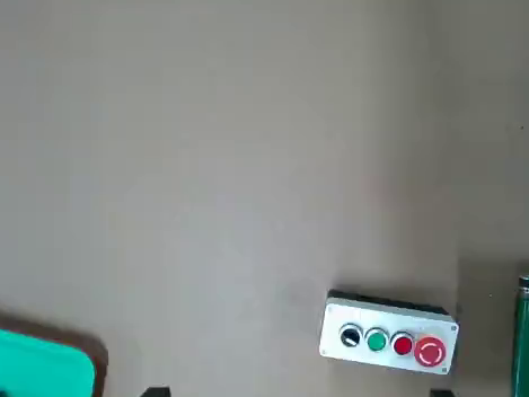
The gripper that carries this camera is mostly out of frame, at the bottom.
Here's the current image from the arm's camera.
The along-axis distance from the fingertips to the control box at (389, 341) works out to 15.2 in.
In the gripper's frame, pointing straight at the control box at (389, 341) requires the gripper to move down.
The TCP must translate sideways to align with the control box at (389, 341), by 3.2 in right.
